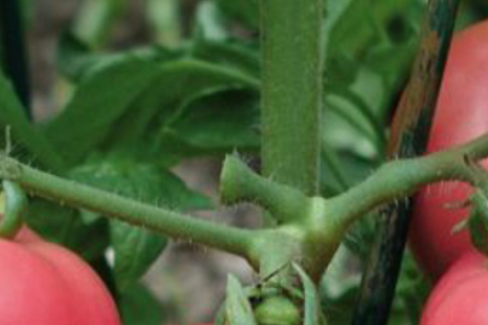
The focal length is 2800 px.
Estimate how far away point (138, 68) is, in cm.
73.0
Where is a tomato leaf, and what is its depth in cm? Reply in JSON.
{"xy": [152, 98], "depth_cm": 74.6}
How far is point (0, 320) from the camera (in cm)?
54.9
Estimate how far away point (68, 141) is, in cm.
74.0
